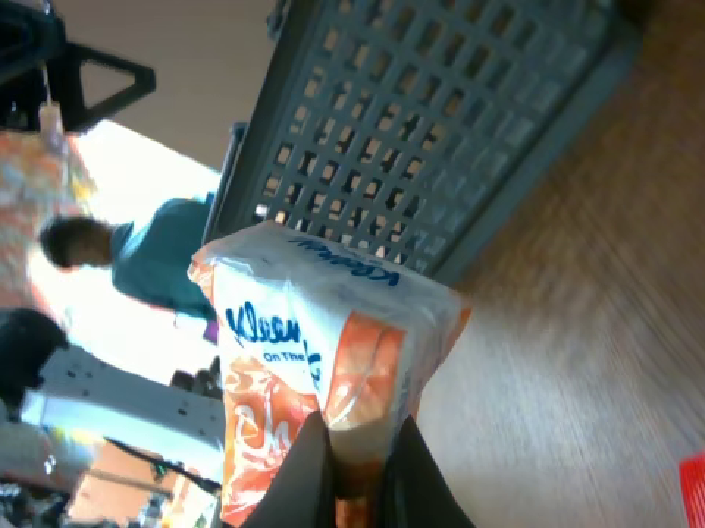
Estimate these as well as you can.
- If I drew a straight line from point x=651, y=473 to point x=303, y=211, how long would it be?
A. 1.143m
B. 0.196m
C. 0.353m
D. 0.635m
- C
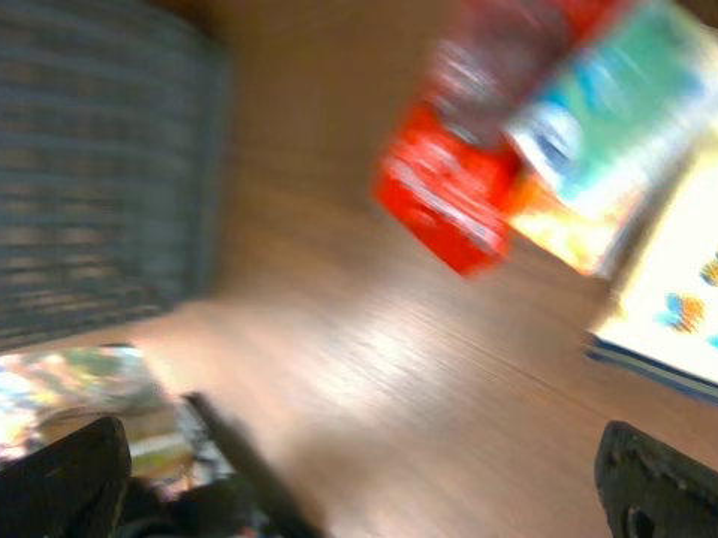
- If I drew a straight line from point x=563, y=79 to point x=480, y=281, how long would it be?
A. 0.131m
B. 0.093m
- A
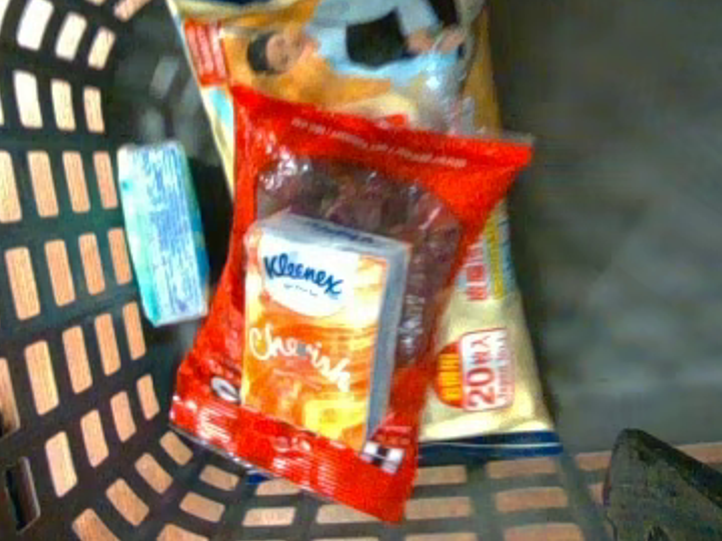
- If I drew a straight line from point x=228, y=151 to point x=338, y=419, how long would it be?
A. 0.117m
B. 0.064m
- A
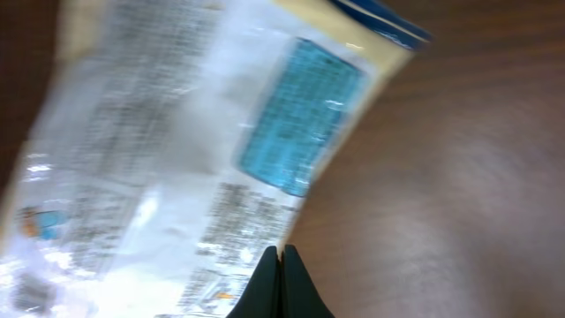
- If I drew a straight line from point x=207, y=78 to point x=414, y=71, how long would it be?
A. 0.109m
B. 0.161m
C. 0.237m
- A
